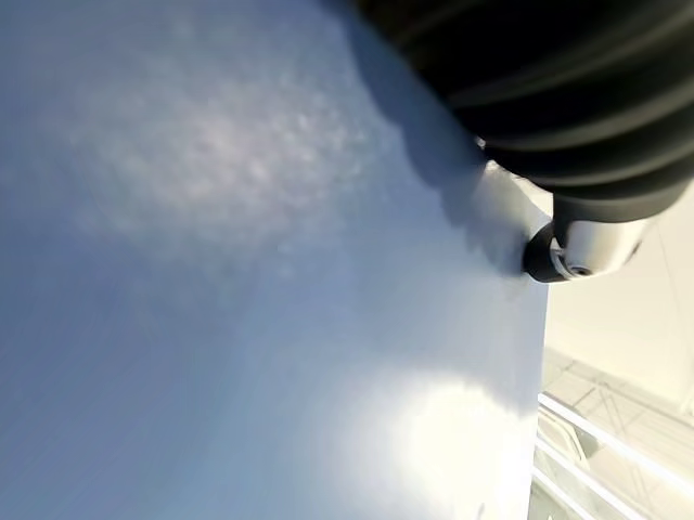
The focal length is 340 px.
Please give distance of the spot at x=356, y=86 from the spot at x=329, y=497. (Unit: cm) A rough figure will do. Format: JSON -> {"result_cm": 10}
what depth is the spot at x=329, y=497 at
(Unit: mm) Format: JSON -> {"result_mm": 94}
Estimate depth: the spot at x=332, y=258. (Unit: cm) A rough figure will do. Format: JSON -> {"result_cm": 6}
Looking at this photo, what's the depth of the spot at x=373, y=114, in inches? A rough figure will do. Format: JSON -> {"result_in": 3}
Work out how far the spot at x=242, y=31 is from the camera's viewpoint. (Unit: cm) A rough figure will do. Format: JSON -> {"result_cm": 6}
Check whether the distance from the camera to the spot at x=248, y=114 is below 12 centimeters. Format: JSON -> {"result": true}
